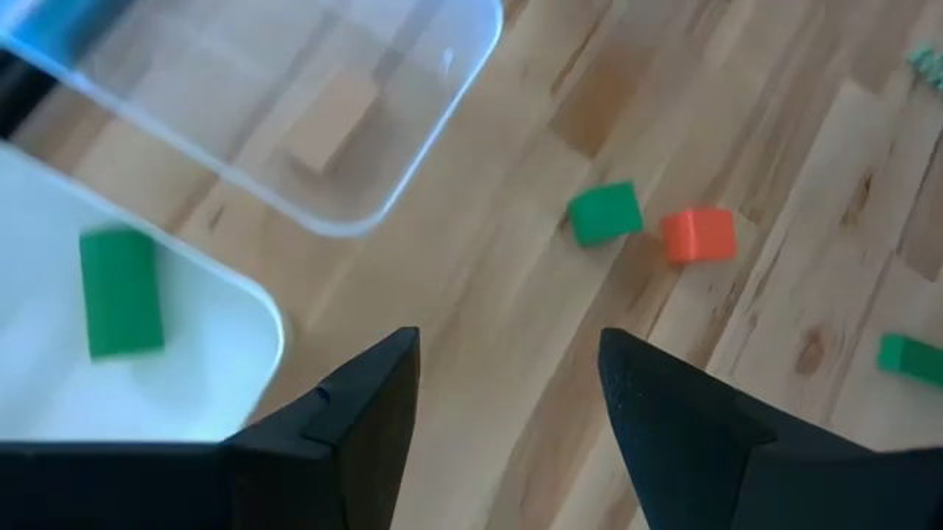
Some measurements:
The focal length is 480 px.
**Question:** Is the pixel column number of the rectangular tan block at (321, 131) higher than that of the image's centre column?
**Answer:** no

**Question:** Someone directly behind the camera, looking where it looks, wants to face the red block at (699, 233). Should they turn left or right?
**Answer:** right

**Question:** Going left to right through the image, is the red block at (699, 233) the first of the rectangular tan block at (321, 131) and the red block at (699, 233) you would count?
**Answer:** no

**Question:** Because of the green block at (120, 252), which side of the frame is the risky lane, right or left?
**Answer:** left

